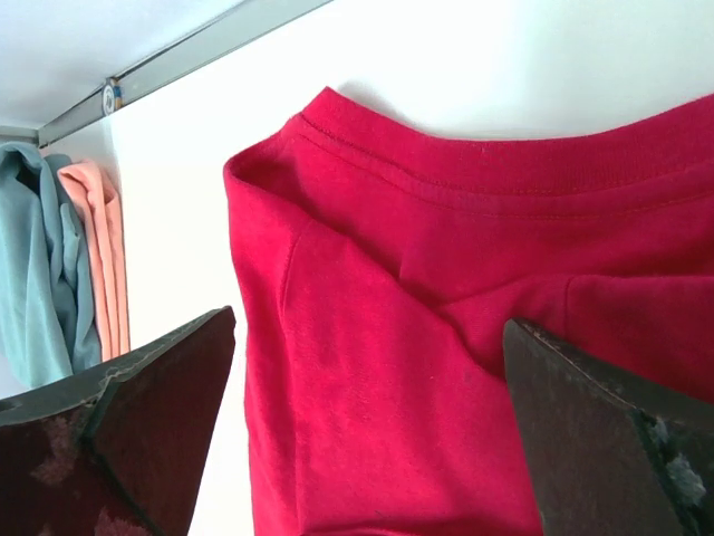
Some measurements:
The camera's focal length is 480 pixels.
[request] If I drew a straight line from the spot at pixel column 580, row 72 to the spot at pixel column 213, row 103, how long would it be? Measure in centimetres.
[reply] Around 20.1 cm.
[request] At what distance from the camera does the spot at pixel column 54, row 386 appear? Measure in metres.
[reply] It's 0.089 m away.
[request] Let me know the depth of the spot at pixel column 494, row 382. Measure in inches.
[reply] The camera is 5.8 in from the spot at pixel column 494, row 382.
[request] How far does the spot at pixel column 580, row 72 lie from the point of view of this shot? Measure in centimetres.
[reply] About 13.1 cm.
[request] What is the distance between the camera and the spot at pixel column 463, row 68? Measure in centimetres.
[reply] It's 15.7 cm away.
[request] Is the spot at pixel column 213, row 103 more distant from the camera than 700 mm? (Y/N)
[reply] N
